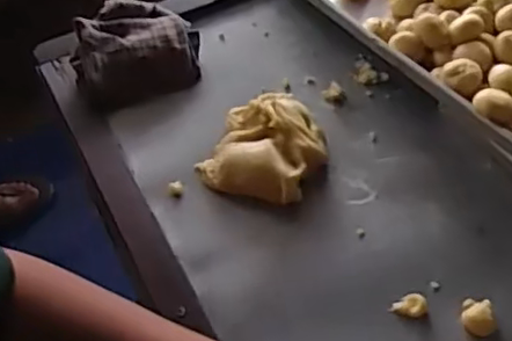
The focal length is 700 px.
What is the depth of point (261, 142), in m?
0.692
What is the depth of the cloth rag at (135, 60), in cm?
80.3
